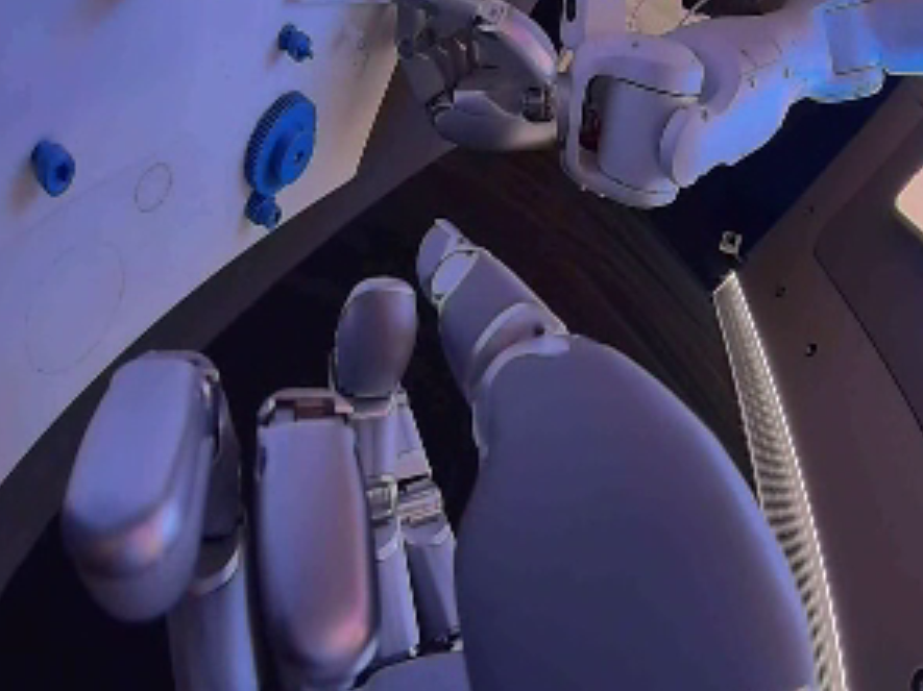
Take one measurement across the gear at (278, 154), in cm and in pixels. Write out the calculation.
Actual size ~ 5.8 cm
Edges: (260, 191), (306, 99)
Size in the image = sqrt((306 - 260)**2 + (191 - 99)**2) = 103 px
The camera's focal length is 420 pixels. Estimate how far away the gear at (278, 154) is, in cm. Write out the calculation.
Depth = focal length * actual size / size in the image = 420 * 5.8 / 103 = 23.7 cm
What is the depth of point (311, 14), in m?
0.195
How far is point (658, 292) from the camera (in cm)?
208.8
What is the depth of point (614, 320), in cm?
157.6
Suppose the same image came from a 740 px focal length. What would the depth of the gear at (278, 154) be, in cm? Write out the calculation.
Depth = focal length * actual size / size in the image = 740 * 5.8 / 103 = 41.7 cm
